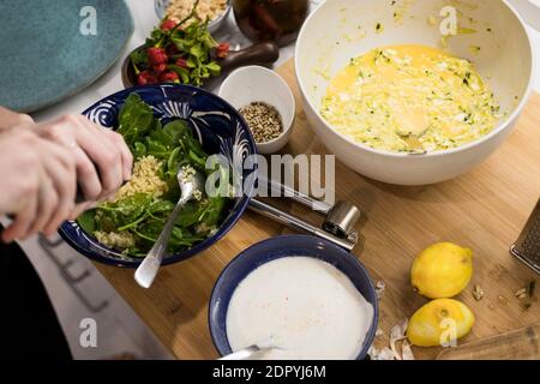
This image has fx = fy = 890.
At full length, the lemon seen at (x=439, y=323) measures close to 7.3 cm.
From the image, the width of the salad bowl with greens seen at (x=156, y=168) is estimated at 23.1 cm.
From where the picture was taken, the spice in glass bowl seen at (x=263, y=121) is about 115.2 cm away.
